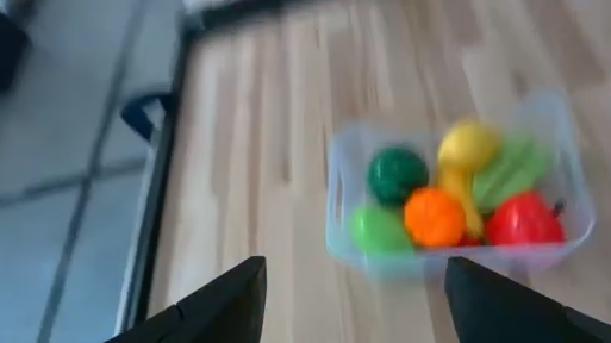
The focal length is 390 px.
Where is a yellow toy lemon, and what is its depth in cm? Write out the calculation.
Position in the image: (471, 144)
Edge pixels: (444, 137), (492, 157)
Size in the image = sqrt((492 - 444)**2 + (157 - 137)**2) = 52 px
Real size ~ 4.5 cm
Depth = focal length * real size / size in the image = 390 * 4.5 / 52 = 33.8 cm
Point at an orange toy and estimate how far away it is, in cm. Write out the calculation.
Position in the image: (434, 212)
Edge pixels: (404, 217), (465, 217)
Size in the image = 465 - 404 = 61 px
Real size ~ 5.0 cm
Depth = focal length * real size / size in the image = 390 * 5.0 / 61 = 32.0 cm
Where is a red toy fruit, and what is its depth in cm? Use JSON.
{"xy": [523, 224], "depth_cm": 30.3}
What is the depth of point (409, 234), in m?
0.34
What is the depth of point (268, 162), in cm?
49.0
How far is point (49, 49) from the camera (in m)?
2.77
